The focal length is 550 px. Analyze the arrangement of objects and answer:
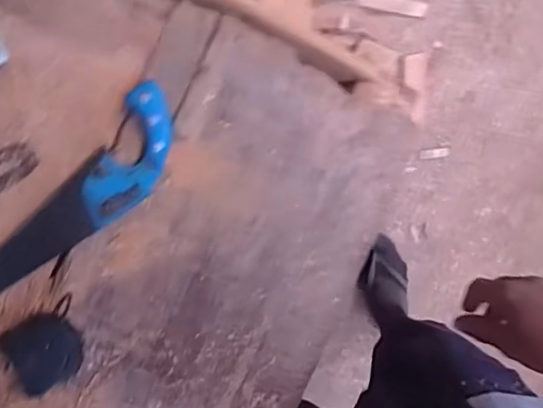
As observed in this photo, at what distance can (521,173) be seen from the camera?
161.4 centimetres

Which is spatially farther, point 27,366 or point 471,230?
point 471,230

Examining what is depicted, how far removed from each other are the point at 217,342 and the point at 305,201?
0.215m

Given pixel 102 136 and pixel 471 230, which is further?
pixel 471 230

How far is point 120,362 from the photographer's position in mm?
670

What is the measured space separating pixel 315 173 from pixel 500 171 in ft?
3.480

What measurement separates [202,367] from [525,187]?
125.3 centimetres

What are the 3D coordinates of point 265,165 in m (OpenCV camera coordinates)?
(-0.009, -0.049, 0.698)

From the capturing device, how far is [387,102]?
0.795m

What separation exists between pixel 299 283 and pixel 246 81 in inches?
10.58

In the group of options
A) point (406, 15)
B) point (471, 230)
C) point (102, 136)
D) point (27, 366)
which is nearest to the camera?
point (27, 366)

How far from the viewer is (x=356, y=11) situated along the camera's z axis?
48.91 inches

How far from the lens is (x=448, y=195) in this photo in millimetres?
1574

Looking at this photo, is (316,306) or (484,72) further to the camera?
(484,72)

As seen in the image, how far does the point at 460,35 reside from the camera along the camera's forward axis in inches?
58.10

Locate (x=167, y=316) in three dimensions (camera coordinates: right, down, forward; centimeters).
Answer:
(-13.2, 14.3, 68.3)

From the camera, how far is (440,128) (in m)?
1.542

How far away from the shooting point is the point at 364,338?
1.506m

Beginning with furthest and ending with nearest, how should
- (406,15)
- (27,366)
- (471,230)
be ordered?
(471,230), (406,15), (27,366)

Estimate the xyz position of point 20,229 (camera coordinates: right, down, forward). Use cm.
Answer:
(-31.2, 3.1, 65.3)

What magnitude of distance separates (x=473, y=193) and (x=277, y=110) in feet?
3.495

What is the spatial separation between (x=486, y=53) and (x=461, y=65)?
0.078 meters

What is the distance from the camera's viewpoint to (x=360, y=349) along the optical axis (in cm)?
150.9
